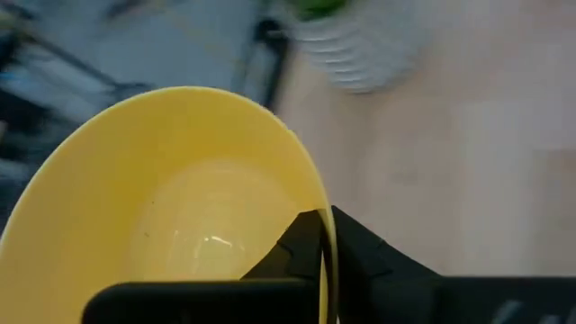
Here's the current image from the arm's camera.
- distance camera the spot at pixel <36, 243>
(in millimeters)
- 126 mm.
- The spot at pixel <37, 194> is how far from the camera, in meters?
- 0.125 m.
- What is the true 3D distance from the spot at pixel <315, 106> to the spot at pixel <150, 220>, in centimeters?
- 28.9 cm.
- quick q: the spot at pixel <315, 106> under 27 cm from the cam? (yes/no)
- No.
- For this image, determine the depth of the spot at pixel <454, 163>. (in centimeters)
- 27.8 cm.
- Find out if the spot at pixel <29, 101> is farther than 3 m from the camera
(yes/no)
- No.
